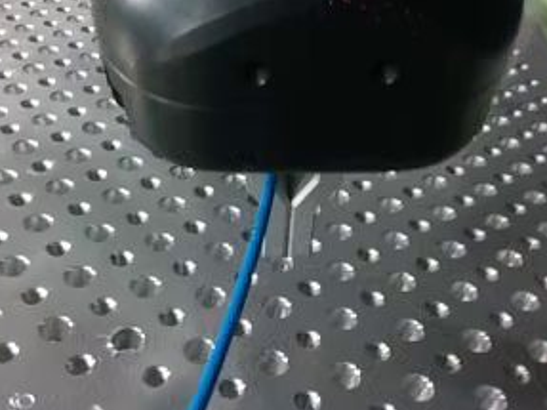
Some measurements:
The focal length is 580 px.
I need to know which is nearer the camera, point (199, 306) or point (408, 225). Reply in plain English.
Answer:
In the comparison between point (199, 306) and point (408, 225), the closer to the camera is point (199, 306).
Which one is less deep in the scene, point (35, 189) or point (492, 393)? Reply in plain English.
Answer:
When point (35, 189) and point (492, 393) are compared by distance to the camera, the closer is point (492, 393).
How far is point (185, 332) from where the picture was taken? Roughly is fine. Reply in plain English.
Answer:
The image puts point (185, 332) at a depth of 16 cm.
